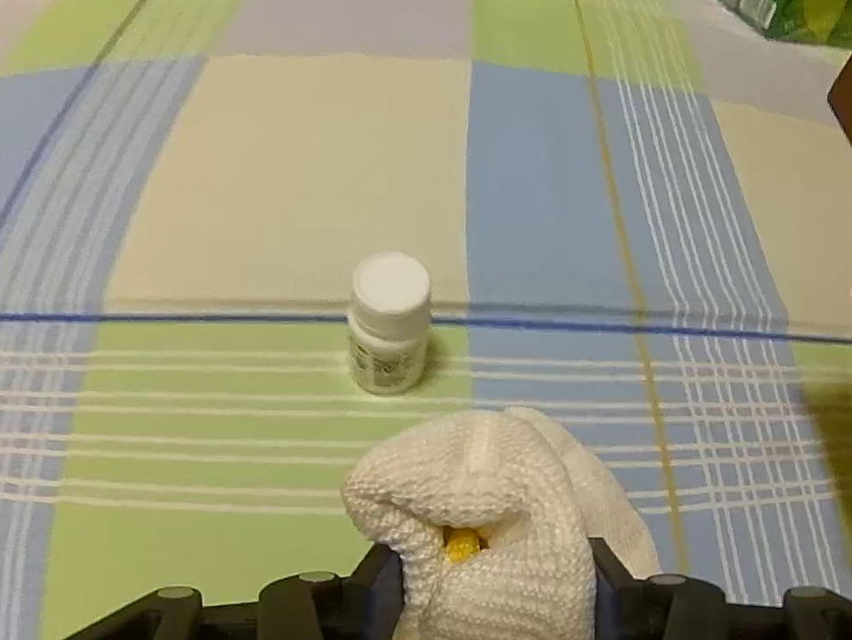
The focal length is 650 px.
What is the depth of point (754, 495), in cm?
23.3
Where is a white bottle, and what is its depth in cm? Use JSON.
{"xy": [388, 334], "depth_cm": 20.0}
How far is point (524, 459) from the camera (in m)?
0.13
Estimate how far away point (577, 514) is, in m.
0.13
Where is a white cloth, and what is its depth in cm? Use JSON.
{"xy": [503, 548], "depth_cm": 12.8}
